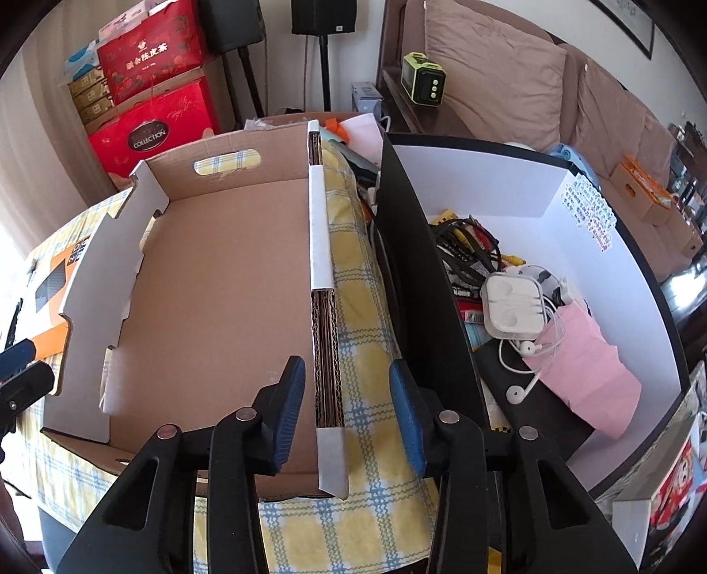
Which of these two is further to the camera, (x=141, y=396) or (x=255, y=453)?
(x=141, y=396)

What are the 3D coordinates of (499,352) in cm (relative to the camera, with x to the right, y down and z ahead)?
(13.3, 5.1, 20.8)

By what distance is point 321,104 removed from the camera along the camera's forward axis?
833 millimetres

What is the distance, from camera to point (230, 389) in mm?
146

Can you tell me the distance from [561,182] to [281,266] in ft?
1.308

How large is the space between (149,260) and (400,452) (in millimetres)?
248

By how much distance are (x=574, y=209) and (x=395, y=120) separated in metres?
0.445

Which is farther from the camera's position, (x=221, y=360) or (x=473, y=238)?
(x=473, y=238)

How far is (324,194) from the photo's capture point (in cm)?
14.1

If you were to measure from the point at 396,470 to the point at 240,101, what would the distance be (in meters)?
1.047

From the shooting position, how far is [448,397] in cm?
14.8

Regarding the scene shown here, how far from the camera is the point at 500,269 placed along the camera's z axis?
10.42 inches

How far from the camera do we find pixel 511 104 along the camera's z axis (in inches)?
21.33

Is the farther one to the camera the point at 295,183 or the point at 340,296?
the point at 295,183

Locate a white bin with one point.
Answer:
[627,264]

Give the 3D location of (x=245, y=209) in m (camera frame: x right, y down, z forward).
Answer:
(-0.091, -0.075, 0.225)

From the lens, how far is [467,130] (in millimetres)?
376

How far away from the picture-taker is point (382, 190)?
27.7 centimetres
